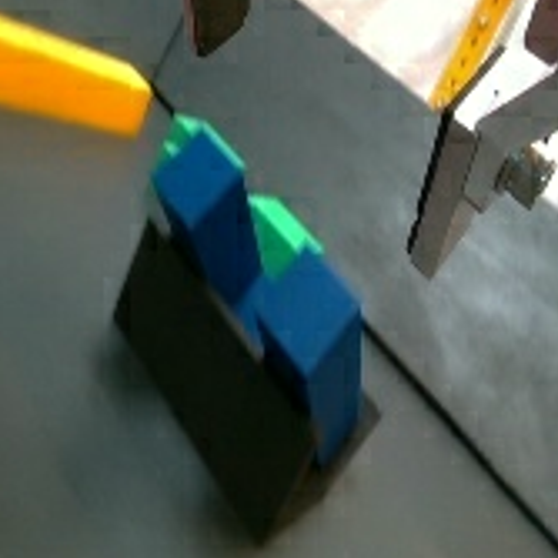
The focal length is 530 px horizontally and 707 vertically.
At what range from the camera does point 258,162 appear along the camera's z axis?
1.749ft

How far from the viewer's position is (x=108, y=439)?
0.222m

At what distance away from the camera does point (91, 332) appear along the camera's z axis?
10.25 inches

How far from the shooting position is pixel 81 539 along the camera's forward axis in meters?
0.186

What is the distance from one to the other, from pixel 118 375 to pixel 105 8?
0.382 m

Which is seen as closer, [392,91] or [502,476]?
[502,476]

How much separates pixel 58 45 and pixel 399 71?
406mm

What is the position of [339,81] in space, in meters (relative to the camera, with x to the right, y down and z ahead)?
(0.066, -0.162, 0.562)

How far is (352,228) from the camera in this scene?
1.606ft

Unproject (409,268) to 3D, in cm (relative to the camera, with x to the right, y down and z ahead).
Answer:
(11.6, -0.7, 46.7)

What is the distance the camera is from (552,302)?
444 millimetres

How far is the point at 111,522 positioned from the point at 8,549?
3.7 centimetres

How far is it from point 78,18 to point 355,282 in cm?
33.0

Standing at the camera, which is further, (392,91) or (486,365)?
(392,91)

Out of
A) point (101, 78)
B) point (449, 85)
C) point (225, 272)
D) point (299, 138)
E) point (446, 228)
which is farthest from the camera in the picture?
point (449, 85)

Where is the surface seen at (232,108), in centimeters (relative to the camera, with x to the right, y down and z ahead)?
(-5.1, -13.9, 56.2)

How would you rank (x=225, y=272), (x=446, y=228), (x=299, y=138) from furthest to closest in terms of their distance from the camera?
(x=299, y=138), (x=225, y=272), (x=446, y=228)

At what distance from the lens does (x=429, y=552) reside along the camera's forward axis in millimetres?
292

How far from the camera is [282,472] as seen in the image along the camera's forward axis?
0.723ft

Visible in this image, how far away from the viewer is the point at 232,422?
234 millimetres

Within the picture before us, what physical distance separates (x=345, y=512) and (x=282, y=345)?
0.113 m

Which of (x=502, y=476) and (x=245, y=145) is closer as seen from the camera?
(x=502, y=476)

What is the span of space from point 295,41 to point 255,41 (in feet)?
0.154
